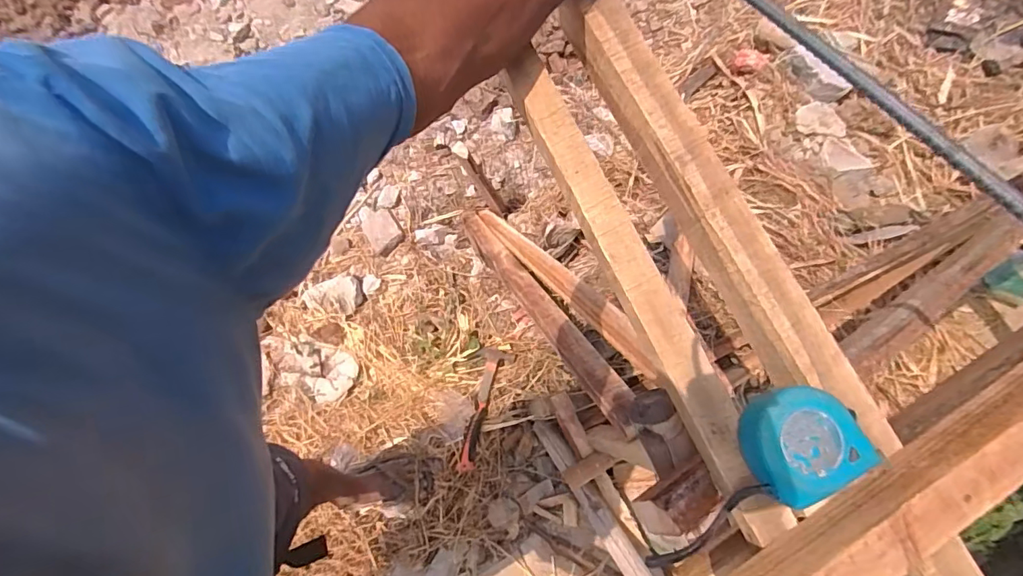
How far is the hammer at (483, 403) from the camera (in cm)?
130.1
